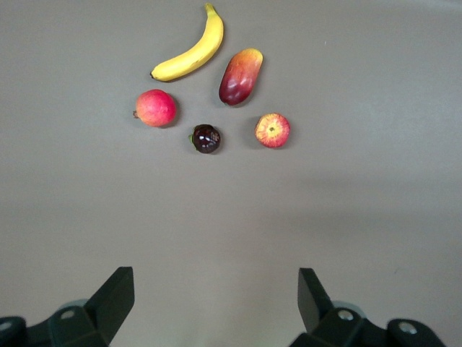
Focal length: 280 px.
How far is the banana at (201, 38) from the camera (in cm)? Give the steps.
Physical span ≈ 16.5 cm
Edge pixels: (168, 80), (219, 16)
Span in the image = √((219 − 168)² + (80 − 16)²) = 82 px
Depth = focal length × physical span ÷ span in the image = 280 × 16.5 ÷ 82 = 56.3 cm
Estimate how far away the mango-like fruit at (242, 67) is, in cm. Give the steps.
Physical span ≈ 11.9 cm
Edge pixels: (229, 105), (250, 47)
Span in the image = √((250 − 229)² + (105 − 47)²) = 62 px
Depth = focal length × physical span ÷ span in the image = 280 × 11.9 ÷ 62 = 53.7 cm
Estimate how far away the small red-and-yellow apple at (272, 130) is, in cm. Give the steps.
Physical span ≈ 6.7 cm
Edge pixels: (265, 145), (280, 114)
Span in the image = √((280 − 265)² + (145 − 114)²) = 34 px
Depth = focal length × physical span ÷ span in the image = 280 × 6.7 ÷ 34 = 55.2 cm
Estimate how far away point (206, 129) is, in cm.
57.1
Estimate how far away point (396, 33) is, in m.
0.570
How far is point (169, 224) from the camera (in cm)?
65.0
